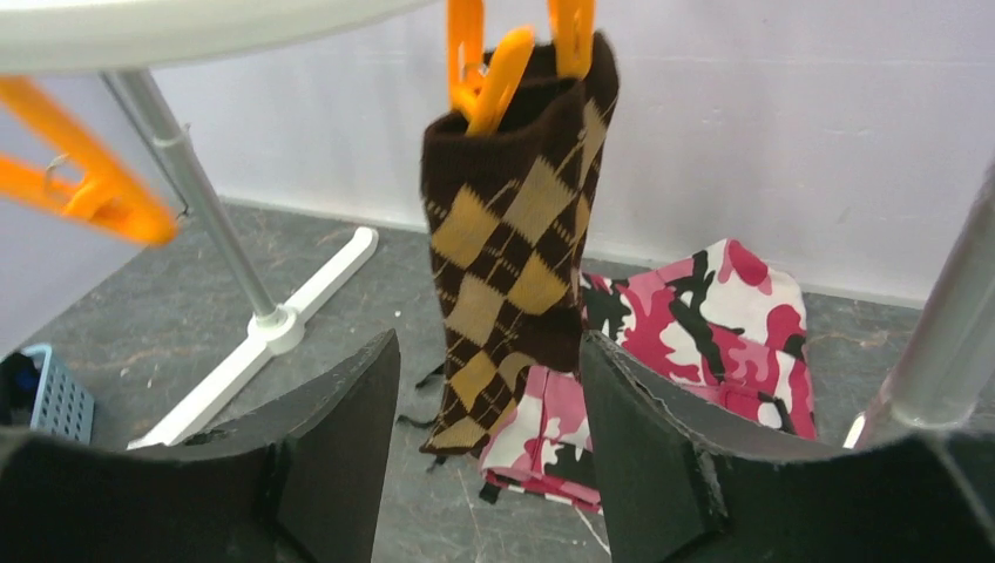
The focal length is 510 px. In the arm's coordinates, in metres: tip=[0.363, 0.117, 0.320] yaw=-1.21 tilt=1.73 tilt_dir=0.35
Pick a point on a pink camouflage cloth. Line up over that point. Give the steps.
Pink camouflage cloth: at (703, 316)
Going straight down, the gripper lands: below the picture
Gap right in the picture ≈ 0.179 m
Gap up in the picture ≈ 0.252 m
Picture right, in the arm's axes = (cos(yaw), sin(yaw)) = (cos(-1.21), sin(-1.21)) = (0.353, -0.936)
Picture up, in the arm's axes = (-sin(yaw), cos(yaw)) = (0.936, 0.353)
Move = gap right × picture right + gap up × picture up = 0.179 × (0.353, -0.936) + 0.252 × (0.936, 0.353) = (0.299, -0.079) m
Target = tip + move = (0.363, 0.117) + (0.299, -0.079) = (0.662, 0.038) m
Distance to move = √(0.299² + (-0.079)²) = 0.309 m
Lined up to begin with (within 0.02 m)? 0.309 ≥ 0.02, so no
